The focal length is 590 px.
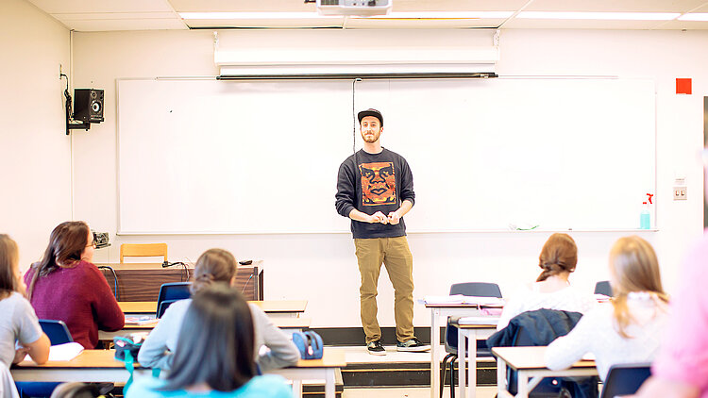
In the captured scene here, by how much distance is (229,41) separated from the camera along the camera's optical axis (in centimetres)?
559

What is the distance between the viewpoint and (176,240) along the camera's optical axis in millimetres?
5590

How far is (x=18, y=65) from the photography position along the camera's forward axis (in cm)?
469

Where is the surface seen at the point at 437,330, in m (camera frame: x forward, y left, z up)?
(3.85, -0.55, -0.86)

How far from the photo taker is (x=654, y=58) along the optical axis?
5754 millimetres

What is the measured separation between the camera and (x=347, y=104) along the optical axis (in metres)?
5.58

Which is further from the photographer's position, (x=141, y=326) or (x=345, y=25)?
(x=345, y=25)

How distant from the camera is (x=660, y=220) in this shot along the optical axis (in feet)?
18.9

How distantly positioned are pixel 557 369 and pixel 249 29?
14.4 feet

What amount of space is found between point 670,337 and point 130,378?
204 centimetres

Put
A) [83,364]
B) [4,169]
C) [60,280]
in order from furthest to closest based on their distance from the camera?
1. [4,169]
2. [60,280]
3. [83,364]

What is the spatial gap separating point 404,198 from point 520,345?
97.2 inches

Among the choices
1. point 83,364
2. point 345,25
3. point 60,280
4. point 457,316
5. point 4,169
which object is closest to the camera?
point 83,364

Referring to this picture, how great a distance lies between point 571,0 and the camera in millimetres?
4891

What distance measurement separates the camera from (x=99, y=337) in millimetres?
3219

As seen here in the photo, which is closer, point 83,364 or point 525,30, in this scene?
point 83,364

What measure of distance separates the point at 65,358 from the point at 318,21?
12.5 feet

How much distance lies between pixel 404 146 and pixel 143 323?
3.13 metres

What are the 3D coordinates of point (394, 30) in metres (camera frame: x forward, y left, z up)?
(5.61, -0.38, 1.61)

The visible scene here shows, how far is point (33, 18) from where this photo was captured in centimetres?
490

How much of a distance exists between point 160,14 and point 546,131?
3712 millimetres

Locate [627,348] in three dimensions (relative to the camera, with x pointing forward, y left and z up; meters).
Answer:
(2.11, -0.99, -0.54)

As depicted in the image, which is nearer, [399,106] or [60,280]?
[60,280]
